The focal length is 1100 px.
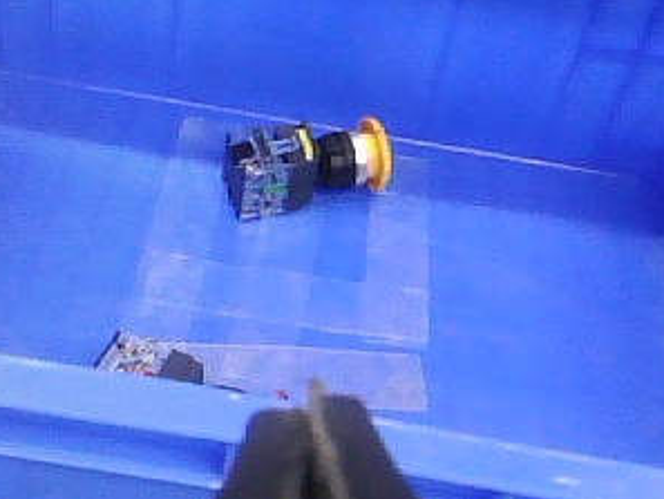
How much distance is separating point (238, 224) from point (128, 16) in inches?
4.79

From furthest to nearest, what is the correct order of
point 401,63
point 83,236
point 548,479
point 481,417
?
point 401,63 > point 83,236 > point 481,417 > point 548,479

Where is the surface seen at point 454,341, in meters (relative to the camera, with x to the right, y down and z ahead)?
(0.057, 0.042, 0.514)

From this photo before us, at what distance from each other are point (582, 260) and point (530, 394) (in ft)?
0.296

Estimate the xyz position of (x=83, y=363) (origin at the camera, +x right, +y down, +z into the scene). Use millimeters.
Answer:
(-108, 49, 477)

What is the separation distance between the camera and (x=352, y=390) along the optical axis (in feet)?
1.609

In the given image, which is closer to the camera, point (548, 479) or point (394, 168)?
point (548, 479)

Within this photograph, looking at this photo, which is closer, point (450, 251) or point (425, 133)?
point (450, 251)

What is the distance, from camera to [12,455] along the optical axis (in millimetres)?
285

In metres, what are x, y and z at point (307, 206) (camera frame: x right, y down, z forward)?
(-0.012, -0.021, 0.555)

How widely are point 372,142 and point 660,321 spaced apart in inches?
6.40

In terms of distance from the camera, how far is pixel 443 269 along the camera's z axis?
0.541 meters

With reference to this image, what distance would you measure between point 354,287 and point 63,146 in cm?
16.6

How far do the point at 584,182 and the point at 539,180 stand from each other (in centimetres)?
2.5

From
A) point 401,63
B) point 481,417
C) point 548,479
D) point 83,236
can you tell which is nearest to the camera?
point 548,479

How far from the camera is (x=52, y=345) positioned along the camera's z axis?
0.480 metres

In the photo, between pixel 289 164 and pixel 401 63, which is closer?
pixel 289 164

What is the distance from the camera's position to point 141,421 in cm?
26.5

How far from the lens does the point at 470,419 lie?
488 millimetres

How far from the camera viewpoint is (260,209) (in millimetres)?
541

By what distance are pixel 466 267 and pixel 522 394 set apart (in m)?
0.074

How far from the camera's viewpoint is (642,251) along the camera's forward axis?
567 mm

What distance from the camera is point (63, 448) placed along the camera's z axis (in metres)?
0.287
